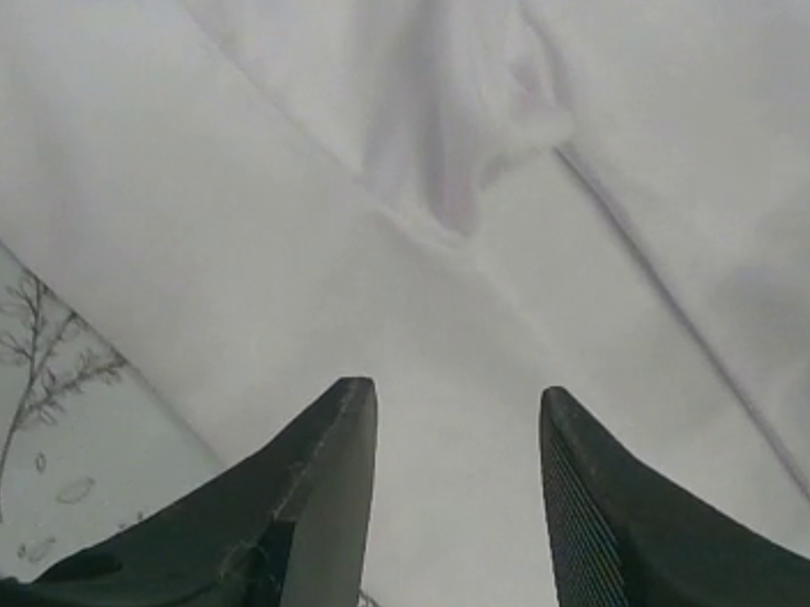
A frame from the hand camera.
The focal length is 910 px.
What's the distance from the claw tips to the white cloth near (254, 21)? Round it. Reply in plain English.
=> The white cloth near (254, 21) lies roughly 13 cm from the fingertips.
